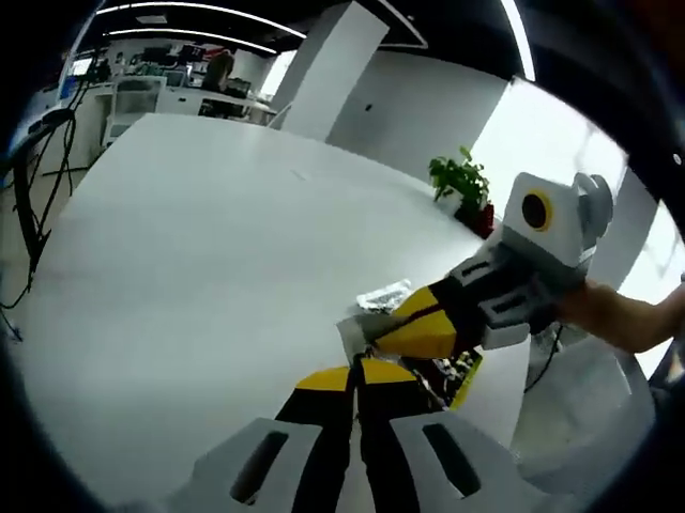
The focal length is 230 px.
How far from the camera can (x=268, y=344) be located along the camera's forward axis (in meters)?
0.152

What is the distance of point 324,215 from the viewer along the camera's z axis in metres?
0.370

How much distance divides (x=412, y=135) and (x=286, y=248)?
293.1 centimetres

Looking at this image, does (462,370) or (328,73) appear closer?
(462,370)

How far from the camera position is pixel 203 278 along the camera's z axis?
16.6cm

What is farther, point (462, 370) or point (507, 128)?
point (507, 128)

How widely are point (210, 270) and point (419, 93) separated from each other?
3312mm

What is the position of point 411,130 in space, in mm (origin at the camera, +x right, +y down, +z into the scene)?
(836, -1648, 2554)

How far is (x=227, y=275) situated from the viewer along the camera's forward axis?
183 mm

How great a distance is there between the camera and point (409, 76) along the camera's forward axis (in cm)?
238.7

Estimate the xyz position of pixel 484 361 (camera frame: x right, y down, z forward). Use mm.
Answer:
(187, 144, 245)

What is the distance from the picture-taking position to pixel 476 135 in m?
2.046

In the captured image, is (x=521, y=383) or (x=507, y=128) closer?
(x=521, y=383)

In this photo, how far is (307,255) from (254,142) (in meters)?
0.507

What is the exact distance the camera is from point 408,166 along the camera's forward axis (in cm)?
266.9

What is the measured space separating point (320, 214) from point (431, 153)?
2635 mm

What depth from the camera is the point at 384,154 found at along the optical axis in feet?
9.362
